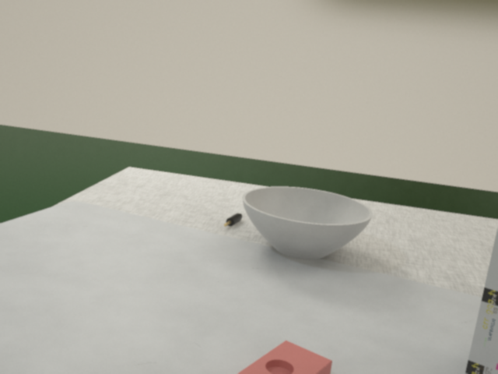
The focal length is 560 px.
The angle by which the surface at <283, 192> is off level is 72 degrees.
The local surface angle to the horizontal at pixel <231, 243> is 0 degrees.
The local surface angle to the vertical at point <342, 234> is 28 degrees.
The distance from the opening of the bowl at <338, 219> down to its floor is 0.046 m.
